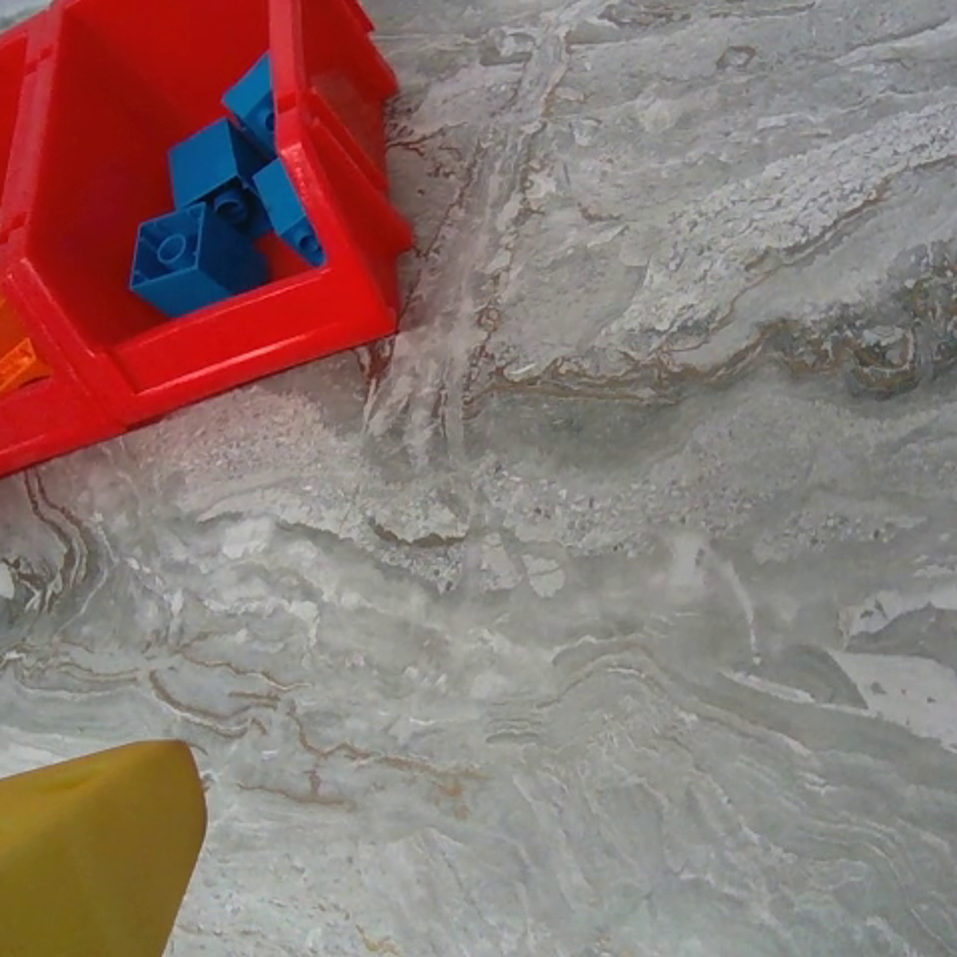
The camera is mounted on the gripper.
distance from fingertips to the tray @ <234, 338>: 23.7 cm
